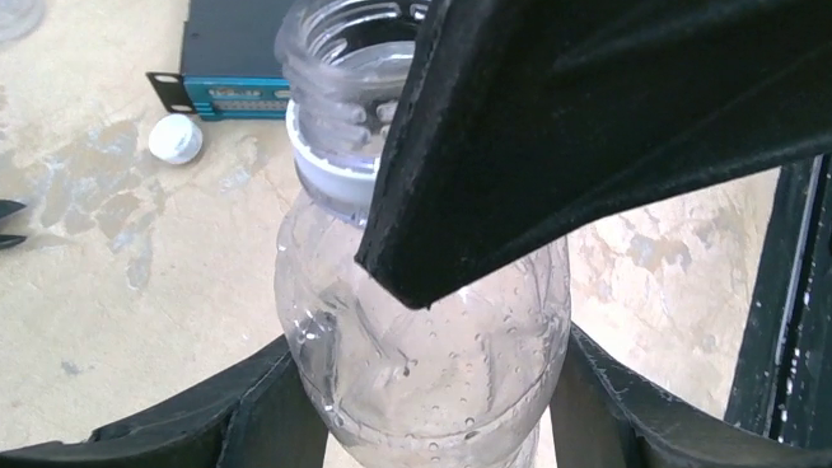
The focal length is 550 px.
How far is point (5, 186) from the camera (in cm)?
32.7
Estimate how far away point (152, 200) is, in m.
0.340
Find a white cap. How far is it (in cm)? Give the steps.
Position in the image: (173, 134)
Endpoints: (157, 123), (192, 158)
Size in pixels = √((192 - 157)² + (158 - 123)²) = 49 px
Real size ≈ 3.2 cm
Depth = focal length · real size / size in pixels = 550 · 3.2 / 49 = 35.9 cm
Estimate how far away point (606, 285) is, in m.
0.377
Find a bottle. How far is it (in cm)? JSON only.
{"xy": [429, 382], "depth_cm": 8.7}
